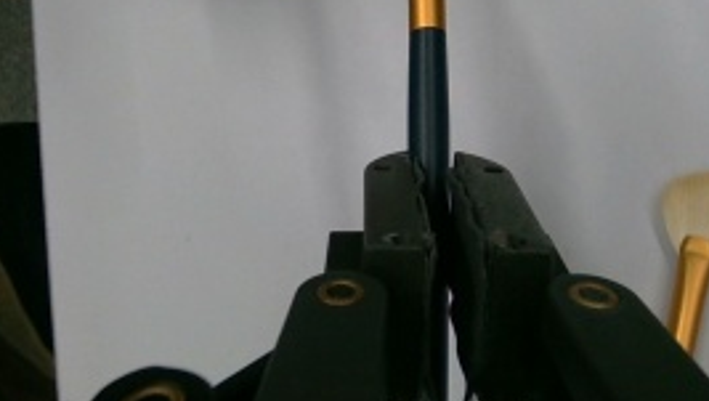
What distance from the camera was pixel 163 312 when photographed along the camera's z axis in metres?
0.172

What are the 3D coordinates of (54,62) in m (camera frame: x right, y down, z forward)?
(-0.108, -0.050, 0.207)

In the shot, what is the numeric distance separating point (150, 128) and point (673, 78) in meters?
0.169

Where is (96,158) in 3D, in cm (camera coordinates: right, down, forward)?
(-8.5, -1.4, 19.2)

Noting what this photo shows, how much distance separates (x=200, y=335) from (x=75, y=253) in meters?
0.050

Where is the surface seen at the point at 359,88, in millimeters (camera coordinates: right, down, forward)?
(2, -37, 187)

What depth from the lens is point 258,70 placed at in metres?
0.194

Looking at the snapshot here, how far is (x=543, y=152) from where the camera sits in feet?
0.563

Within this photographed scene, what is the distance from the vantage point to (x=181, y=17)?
20.6cm

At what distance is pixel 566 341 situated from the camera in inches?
2.47

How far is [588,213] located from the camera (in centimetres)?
16.4

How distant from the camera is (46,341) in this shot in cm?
27.1

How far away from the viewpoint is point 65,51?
208 millimetres

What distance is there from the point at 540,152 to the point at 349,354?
129 millimetres

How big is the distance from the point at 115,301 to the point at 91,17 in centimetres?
10.8

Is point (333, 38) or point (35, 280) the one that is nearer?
point (333, 38)

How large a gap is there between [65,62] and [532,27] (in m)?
0.164

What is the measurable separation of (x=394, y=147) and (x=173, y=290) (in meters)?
0.079

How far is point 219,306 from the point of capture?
6.71 inches

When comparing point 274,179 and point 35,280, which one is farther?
point 35,280

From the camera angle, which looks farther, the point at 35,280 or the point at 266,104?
the point at 35,280

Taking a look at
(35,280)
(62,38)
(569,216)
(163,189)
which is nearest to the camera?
(569,216)

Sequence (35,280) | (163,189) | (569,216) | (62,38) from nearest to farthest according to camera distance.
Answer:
1. (569,216)
2. (163,189)
3. (62,38)
4. (35,280)
